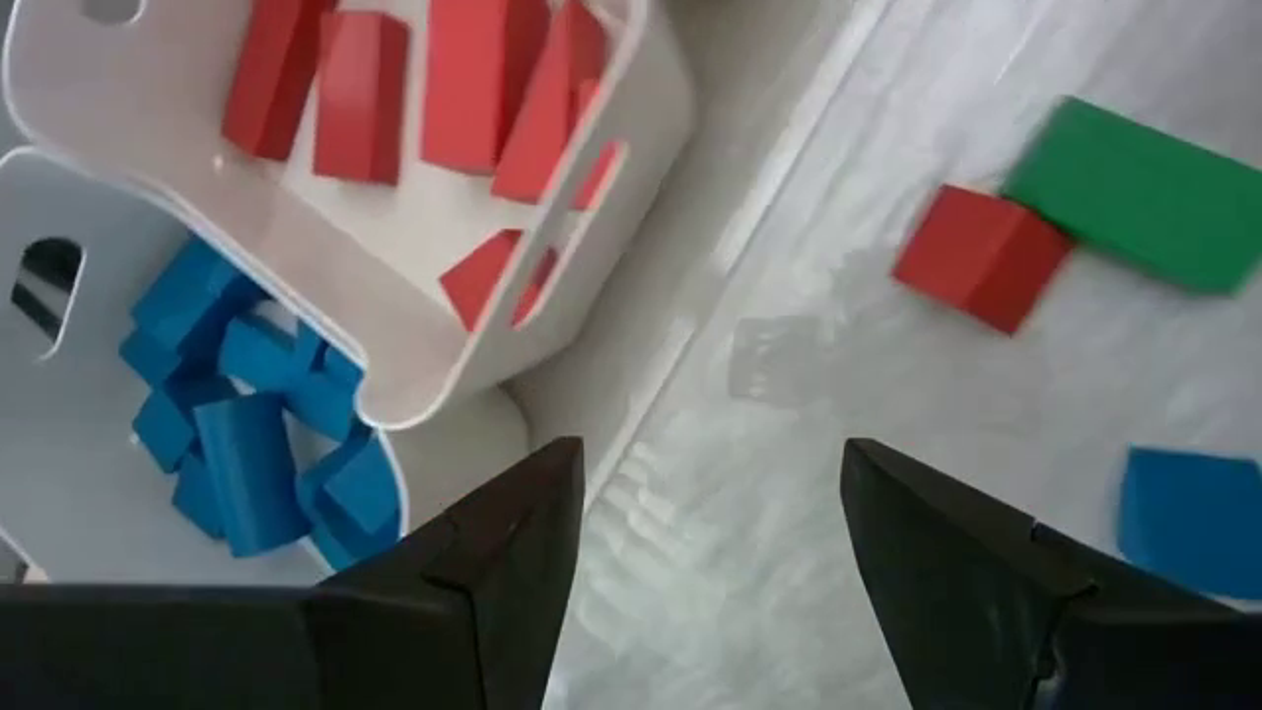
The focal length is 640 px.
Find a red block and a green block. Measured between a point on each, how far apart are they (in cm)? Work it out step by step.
Red block: pixel (982, 253), depth ≈ 17.2 cm
Green block: pixel (1146, 196), depth ≈ 16.1 cm
Gap in the image plane ≈ 3.8 cm
Depth gap = 17.2 − 16.1 = 1.1 cm
Straight-line distance = √(gap in the image plane² + depth gap²) = √(3.8² + 1.1²) = 4.0 cm
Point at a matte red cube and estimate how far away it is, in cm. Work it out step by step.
Position in the image: (365, 36)
Edges: (319, 93), (402, 99)
Span in pixels = √((402 − 319)² + (99 − 93)²) = 83 px
True span ≈ 3.1 cm
Depth = focal length × true span ÷ span in pixels = 640 × 3.1 ÷ 83 = 23.9 cm
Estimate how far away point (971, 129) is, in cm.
18.5
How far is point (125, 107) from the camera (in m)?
0.233
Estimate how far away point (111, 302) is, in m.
0.267
